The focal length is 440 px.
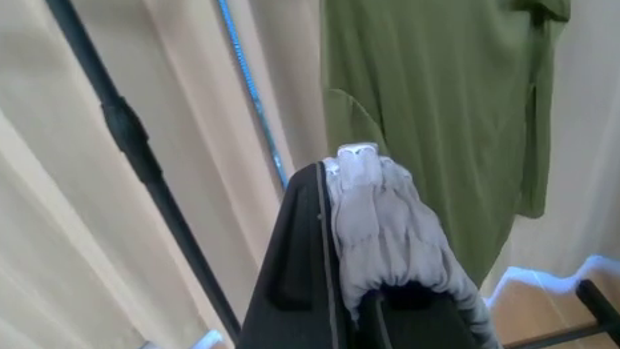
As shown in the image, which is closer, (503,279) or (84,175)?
(84,175)

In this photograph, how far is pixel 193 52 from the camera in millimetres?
686

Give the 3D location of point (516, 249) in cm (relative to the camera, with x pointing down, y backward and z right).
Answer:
(17.7, -101.0, 48.5)

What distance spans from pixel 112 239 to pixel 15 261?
8.50 inches

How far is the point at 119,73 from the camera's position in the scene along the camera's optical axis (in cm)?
67.9

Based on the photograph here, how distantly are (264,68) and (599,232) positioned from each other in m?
0.86

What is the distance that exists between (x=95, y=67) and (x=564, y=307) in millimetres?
1096

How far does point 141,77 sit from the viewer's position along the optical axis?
70.2cm

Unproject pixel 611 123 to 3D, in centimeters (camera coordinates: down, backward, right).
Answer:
(-9.6, -82.4, 56.8)

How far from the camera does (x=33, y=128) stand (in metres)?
0.71

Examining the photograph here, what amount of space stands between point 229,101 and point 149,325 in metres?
0.63

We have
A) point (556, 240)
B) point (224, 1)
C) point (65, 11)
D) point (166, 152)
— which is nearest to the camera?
point (65, 11)

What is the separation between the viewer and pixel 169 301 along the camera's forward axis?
1.00 metres

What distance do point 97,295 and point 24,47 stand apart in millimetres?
588

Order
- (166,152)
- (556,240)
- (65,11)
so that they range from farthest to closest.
(556,240) → (166,152) → (65,11)

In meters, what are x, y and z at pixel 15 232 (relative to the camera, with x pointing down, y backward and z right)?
(0.117, -0.844, -0.594)

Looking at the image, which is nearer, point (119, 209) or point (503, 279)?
point (119, 209)

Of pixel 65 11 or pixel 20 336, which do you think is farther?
pixel 20 336

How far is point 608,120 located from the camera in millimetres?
819

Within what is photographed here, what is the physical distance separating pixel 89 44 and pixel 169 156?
1.282 ft

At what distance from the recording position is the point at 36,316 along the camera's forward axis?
3.189 feet

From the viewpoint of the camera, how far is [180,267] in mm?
962

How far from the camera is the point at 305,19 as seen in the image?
699mm
